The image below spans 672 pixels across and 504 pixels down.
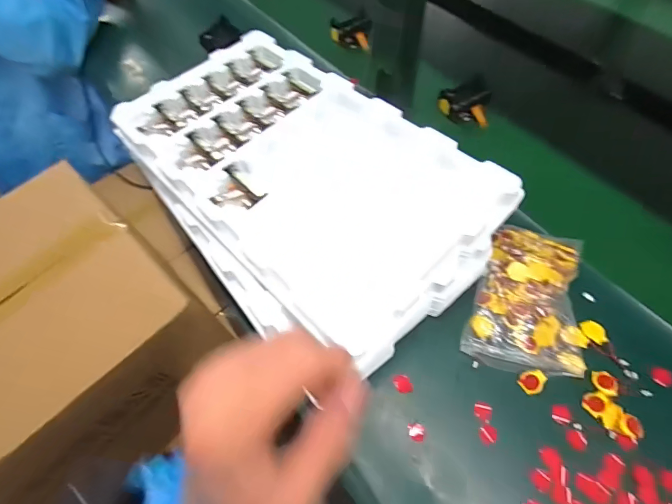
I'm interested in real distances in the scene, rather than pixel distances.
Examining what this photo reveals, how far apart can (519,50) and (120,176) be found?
0.933m

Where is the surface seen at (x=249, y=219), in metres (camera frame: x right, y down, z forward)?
(-0.086, -0.032, 0.372)

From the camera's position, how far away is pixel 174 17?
0.837m

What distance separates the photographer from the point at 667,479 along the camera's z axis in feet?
1.074

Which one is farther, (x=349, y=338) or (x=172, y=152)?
(x=172, y=152)

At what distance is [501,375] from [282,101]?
0.410 meters

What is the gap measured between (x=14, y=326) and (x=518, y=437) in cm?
56.7

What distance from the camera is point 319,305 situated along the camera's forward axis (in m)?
0.331

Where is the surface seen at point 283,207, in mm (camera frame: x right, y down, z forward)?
(-53, -46, 380)

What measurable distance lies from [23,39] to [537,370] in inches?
37.60

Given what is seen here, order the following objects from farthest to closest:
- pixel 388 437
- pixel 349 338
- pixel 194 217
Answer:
pixel 194 217 → pixel 388 437 → pixel 349 338

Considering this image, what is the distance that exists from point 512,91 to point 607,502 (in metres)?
0.726

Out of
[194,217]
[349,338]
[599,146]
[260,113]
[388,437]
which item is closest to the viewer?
[349,338]

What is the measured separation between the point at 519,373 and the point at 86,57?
939 millimetres

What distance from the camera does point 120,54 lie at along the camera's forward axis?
796mm

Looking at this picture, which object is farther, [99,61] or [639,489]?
[99,61]

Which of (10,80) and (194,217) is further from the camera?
(10,80)

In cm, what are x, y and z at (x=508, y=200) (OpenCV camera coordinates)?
(17.2, -5.1, 37.0)

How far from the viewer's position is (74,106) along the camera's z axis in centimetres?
80.8

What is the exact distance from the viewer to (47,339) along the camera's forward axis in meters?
0.468

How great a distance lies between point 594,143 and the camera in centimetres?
66.4

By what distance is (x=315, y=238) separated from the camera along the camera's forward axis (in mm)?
367

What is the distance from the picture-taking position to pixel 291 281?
0.339 meters
